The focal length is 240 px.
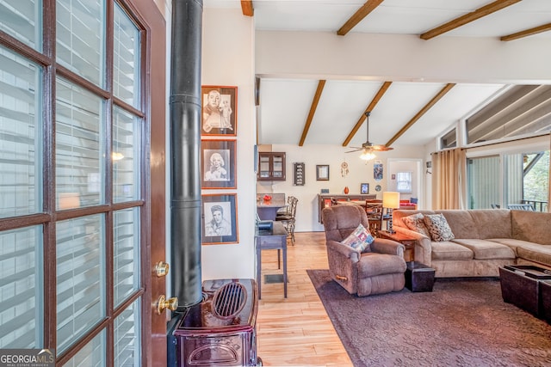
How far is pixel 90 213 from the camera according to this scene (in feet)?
1.92

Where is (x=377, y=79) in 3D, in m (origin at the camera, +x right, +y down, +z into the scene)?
(1.43, -1.46, 3.38)

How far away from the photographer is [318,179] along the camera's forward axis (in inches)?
269

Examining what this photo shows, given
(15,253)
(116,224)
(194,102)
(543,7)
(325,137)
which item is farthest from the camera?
(325,137)

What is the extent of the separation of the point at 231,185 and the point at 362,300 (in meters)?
2.06

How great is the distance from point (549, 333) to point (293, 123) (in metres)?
4.97

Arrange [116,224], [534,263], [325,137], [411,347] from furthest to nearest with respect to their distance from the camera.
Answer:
[325,137]
[534,263]
[411,347]
[116,224]

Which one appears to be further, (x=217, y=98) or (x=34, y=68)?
(x=217, y=98)

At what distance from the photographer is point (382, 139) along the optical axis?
262 inches

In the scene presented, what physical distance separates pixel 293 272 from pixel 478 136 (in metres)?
5.31

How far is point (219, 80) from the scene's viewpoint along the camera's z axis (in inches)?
87.0

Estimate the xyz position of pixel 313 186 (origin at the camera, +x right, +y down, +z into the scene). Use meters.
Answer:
(1.08, 0.07, 6.82)

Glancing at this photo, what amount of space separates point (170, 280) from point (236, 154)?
123 centimetres

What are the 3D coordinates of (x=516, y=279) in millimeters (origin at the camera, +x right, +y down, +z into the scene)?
(2605, 1044, 2615)

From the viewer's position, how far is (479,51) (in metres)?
3.32

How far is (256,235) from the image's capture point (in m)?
2.84

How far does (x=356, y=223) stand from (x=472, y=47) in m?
2.88

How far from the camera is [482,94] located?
493cm

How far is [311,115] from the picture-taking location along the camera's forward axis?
5.27 meters

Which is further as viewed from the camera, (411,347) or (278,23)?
(278,23)

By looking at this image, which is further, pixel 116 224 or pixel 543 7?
pixel 543 7

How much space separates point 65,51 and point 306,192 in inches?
253

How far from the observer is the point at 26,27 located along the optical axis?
445 mm
